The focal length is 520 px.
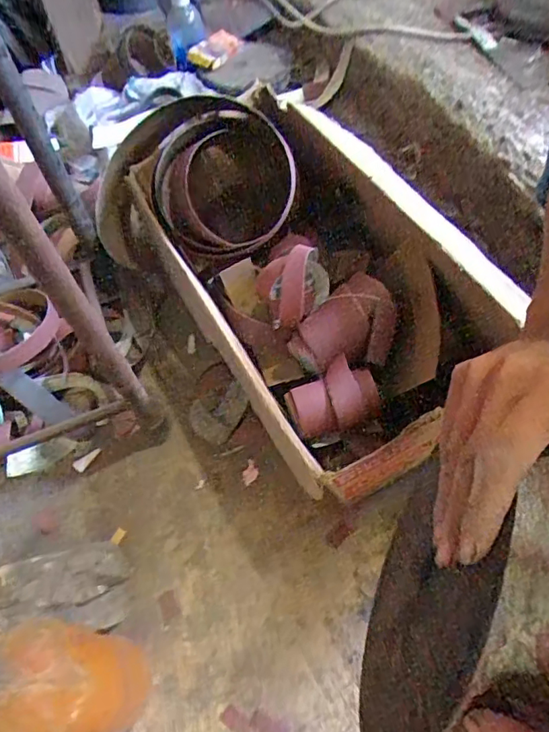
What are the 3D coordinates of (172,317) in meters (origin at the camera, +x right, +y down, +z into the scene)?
(-0.137, -0.066, 0.705)

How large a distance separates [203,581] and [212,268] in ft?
1.190

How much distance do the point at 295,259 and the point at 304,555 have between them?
0.327 meters

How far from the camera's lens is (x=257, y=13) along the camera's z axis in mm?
1324

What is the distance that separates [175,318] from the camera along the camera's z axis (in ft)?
2.315

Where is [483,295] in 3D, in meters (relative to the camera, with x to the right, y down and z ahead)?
(0.218, -0.073, 0.546)

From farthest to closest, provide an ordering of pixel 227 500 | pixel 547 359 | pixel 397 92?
pixel 397 92
pixel 227 500
pixel 547 359

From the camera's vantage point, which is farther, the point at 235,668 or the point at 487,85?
the point at 487,85

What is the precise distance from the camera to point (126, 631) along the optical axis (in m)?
0.529

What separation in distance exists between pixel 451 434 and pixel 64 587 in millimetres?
436

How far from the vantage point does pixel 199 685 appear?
506mm

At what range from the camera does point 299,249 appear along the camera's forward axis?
602 mm

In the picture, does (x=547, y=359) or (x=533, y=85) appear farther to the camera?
(x=533, y=85)

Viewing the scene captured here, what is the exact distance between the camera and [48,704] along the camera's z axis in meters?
0.329

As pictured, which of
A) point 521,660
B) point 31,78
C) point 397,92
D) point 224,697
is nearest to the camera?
point 521,660

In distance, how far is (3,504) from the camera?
616mm

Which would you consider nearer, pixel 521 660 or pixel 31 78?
pixel 521 660

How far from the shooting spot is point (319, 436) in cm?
55.4

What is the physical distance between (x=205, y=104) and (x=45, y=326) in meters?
0.360

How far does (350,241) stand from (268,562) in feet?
1.256

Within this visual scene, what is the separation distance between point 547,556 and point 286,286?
429mm

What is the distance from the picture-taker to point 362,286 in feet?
1.933

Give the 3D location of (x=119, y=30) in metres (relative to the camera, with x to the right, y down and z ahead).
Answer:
(-0.310, -0.670, 1.045)
